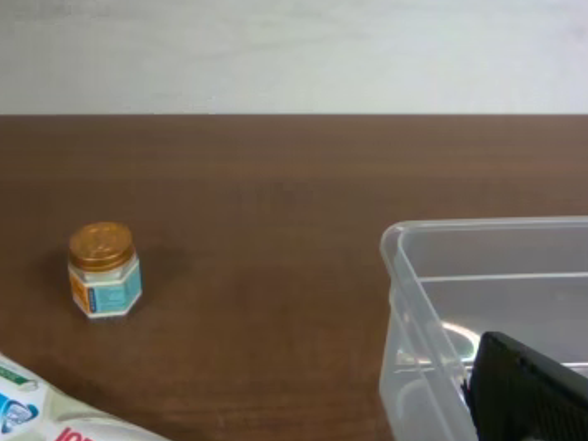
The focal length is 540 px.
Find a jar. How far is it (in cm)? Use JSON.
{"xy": [103, 257], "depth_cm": 32.4}
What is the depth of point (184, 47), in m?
0.596
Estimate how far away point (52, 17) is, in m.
0.579
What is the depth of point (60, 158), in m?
0.539
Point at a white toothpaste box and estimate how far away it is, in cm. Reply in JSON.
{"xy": [28, 430], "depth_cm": 23.9}
